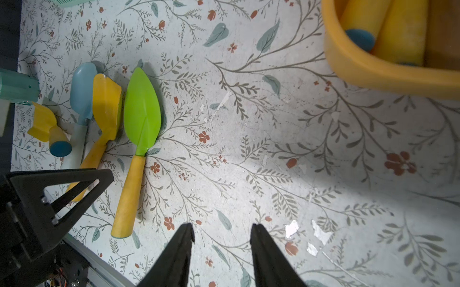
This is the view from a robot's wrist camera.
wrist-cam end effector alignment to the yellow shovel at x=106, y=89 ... 17.5 cm left, 4.5 cm up
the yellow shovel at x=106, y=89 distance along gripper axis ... 18.2 cm
